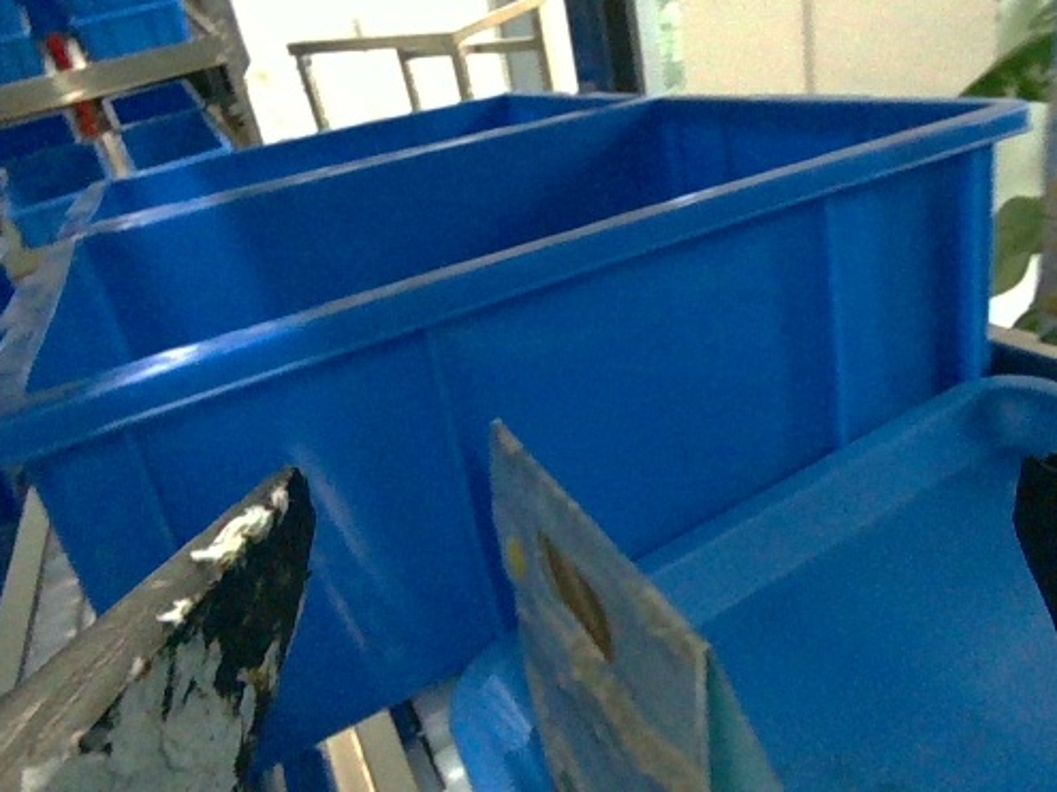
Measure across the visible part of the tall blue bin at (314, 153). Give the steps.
True size ~ 47.1 cm
Opposite edges: (71, 211), (563, 95)
Size in pixels = sqrt((563 - 71)**2 + (211 - 95)**2) = 505 px
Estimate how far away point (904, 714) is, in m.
0.330
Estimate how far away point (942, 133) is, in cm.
42.8
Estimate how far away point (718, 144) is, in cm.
70.8
